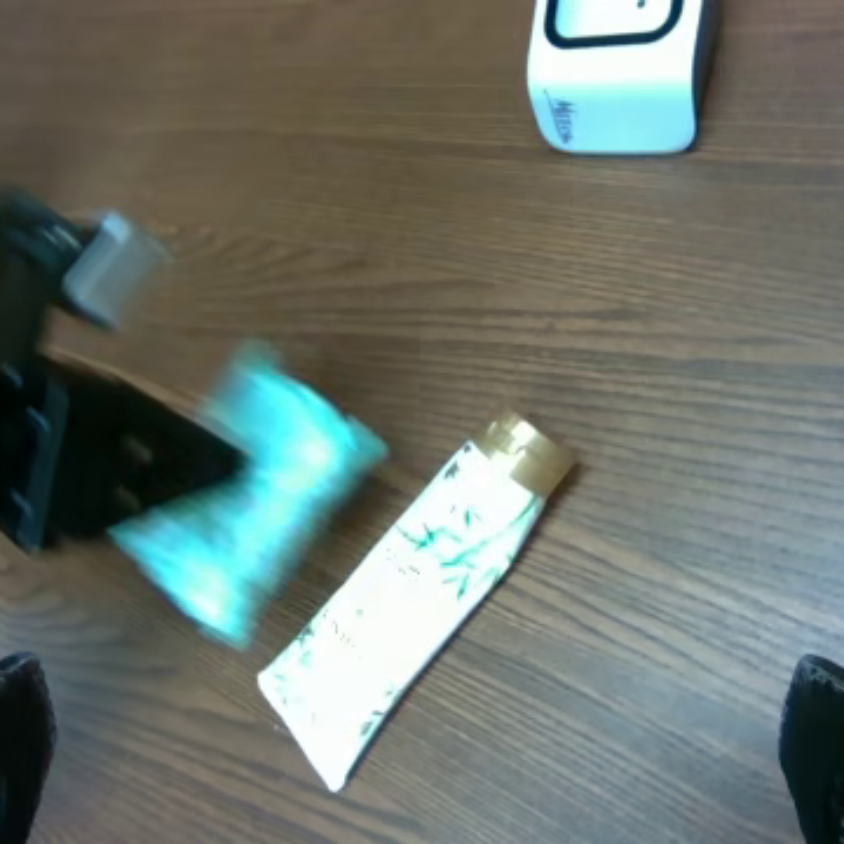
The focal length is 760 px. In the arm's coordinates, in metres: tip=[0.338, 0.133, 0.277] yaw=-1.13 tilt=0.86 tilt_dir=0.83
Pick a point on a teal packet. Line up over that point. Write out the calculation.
Teal packet: pixel (219, 542)
Spot straight below the gripper: (677, 696)
Offset right in the picture ~ -0.202 m
Offset up in the picture ~ 0.071 m
Picture right, in the arm's axes = (cos(yaw), sin(yaw)) = (cos(-1.13), sin(-1.13)) = (0.427, -0.904)
Picture up, in the arm's axes = (-sin(yaw), cos(yaw)) = (0.904, 0.427)
Move = offset right * picture right + offset up * picture up = -0.202 * (0.427, -0.904) + 0.071 * (0.904, 0.427) = (-0.022, 0.213) m
Goal = tip + move = (0.338, 0.133) + (-0.022, 0.213) = (0.316, 0.346) m
Length of the move = sqrt((-0.022)**2 + 0.213**2) = 0.214 m
Lined up before the move (within 0.02 m)? 0.214 >= 0.02, so no
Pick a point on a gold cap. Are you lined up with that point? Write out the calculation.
Gold cap: pixel (538, 460)
Spot straight below the gripper: (677, 696)
Offset right in the picture ~ -0.049 m
Offset up in the picture ~ 0.107 m
Picture right, in the arm's axes = (cos(yaw), sin(yaw)) = (cos(-1.13), sin(-1.13)) = (0.427, -0.904)
Picture up, in the arm's axes = (-sin(yaw), cos(yaw)) = (0.904, 0.427)
Move = offset right * picture right + offset up * picture up = -0.049 * (0.427, -0.904) + 0.107 * (0.904, 0.427) = (0.076, 0.090) m
Goal = tip + move = (0.338, 0.133) + (0.076, 0.090) = (0.414, 0.223) m
Length of the move = sqrt(0.076**2 + 0.090**2) = 0.118 m
Lined up (within 0.02 m)? 0.118 >= 0.02, so no
